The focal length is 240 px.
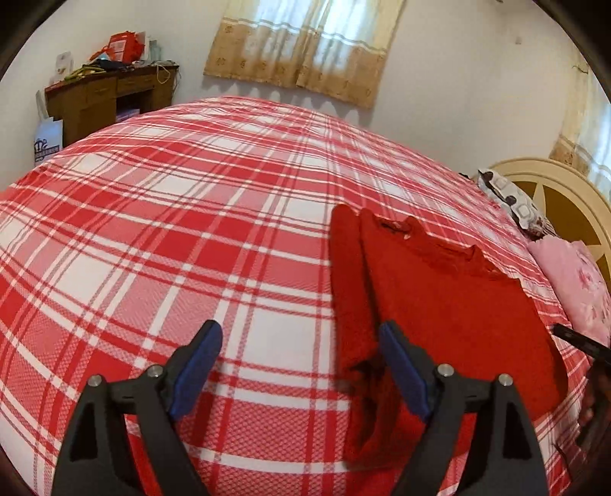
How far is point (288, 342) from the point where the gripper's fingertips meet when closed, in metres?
0.029

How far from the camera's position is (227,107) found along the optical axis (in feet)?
2.206

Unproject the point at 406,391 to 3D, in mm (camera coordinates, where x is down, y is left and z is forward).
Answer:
(53, -43, 76)

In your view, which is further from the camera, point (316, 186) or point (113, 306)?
point (316, 186)

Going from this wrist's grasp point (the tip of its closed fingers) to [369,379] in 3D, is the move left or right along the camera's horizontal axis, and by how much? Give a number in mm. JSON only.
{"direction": "right", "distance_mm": 43}

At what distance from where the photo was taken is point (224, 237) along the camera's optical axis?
20.7 cm

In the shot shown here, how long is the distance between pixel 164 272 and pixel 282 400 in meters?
0.127

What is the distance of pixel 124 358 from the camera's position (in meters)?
0.104

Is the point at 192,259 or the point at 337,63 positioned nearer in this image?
the point at 192,259

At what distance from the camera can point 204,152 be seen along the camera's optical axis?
0.330m

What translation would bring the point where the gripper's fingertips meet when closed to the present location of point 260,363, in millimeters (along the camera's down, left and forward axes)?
(30, 24, 3)

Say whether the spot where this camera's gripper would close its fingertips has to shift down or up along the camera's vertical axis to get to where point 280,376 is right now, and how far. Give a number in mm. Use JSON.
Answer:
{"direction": "down", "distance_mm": 37}

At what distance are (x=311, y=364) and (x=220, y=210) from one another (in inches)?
7.02

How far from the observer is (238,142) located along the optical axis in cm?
39.6

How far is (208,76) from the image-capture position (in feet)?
5.006

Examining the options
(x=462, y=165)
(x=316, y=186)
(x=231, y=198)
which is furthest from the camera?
(x=462, y=165)

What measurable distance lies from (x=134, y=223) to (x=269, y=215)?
144 millimetres

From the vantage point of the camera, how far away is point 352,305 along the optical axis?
0.162 metres

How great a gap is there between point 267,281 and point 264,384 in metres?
0.082

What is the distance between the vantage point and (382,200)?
14.30 inches

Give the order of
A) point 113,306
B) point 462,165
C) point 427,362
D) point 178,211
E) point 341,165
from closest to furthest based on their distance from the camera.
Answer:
point 427,362 → point 113,306 → point 178,211 → point 341,165 → point 462,165

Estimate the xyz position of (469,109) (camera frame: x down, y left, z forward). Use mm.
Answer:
(-1440, -1638, 1409)

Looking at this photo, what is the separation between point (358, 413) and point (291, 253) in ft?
0.480

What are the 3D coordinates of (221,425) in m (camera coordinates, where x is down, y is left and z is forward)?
(0.091, 0.042, 0.098)

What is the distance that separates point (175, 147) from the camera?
319mm

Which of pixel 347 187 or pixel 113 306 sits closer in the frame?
pixel 113 306

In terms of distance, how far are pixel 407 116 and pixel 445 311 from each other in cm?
214.5
